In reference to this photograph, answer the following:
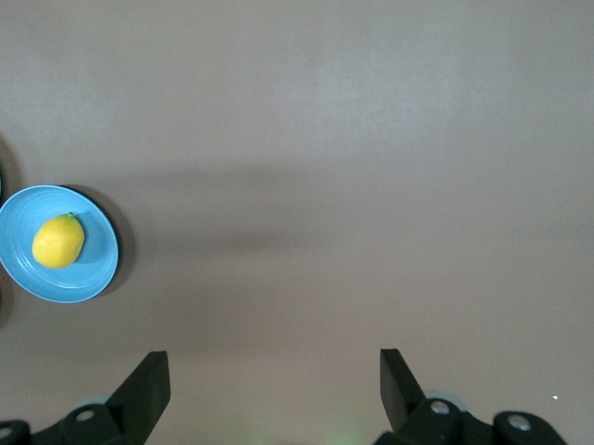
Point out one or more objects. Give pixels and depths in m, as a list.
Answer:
- lemon (58, 242): 0.531 m
- blue plate (99, 272): 0.592 m

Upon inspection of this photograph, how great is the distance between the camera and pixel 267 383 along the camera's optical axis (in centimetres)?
65.4

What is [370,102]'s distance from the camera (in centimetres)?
52.7

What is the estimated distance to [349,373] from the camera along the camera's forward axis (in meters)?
0.644

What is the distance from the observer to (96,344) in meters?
0.644

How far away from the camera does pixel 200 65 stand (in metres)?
0.522

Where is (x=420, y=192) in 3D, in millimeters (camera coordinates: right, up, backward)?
(189, 49, -558)

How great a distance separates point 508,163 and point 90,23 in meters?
0.650

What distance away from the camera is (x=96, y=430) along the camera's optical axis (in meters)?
0.096

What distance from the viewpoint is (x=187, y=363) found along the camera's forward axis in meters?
0.648

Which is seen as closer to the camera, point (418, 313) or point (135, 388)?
point (135, 388)

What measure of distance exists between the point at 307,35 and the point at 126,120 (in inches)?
11.74

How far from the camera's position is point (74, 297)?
0.596 meters

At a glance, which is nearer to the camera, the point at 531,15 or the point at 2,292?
the point at 531,15

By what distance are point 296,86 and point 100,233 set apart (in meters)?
0.389

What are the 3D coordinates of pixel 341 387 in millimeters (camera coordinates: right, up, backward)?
(76, -297, -651)

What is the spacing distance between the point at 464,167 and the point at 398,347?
0.323 m

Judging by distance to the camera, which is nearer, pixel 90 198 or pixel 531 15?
pixel 531 15
